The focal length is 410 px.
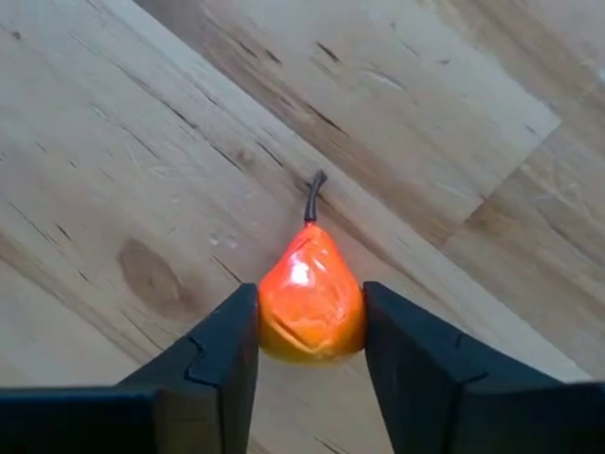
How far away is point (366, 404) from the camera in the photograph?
129mm

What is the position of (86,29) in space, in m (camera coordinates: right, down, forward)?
(-0.065, -0.059, 0.117)

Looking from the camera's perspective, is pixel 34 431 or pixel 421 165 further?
pixel 421 165

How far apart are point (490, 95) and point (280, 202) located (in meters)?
0.062

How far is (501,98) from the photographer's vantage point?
0.348ft

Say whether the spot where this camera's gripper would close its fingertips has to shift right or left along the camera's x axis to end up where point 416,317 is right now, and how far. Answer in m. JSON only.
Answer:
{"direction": "right", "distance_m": 0.019}

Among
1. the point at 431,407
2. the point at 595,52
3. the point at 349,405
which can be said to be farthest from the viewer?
the point at 349,405

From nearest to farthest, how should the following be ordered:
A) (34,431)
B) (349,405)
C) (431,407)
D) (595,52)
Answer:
1. (34,431)
2. (431,407)
3. (595,52)
4. (349,405)

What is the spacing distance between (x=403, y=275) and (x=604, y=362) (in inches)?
2.29

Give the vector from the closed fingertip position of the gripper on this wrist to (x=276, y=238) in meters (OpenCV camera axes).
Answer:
(-0.011, -0.015, 0.013)

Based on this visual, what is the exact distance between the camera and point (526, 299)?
0.379ft

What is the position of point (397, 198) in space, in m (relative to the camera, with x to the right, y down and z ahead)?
(0.026, -0.008, 0.115)

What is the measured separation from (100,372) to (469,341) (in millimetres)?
127

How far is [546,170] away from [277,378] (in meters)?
0.098

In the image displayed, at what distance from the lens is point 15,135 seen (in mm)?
128

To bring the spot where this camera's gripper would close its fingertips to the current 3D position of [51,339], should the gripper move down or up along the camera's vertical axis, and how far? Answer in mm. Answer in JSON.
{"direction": "down", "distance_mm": 23}

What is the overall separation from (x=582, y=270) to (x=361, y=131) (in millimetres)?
69

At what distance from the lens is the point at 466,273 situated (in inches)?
4.58

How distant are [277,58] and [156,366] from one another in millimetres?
86

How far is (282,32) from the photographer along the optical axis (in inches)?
4.33

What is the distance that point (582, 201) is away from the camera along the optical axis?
0.356 feet

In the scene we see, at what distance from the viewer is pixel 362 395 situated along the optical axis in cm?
12.9

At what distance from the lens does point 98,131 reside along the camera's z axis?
0.404 ft

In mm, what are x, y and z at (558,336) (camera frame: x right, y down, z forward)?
(70, 30, 116)

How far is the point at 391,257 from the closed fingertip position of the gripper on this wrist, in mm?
25

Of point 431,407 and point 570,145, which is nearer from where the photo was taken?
point 431,407

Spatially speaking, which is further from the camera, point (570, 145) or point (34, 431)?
point (570, 145)
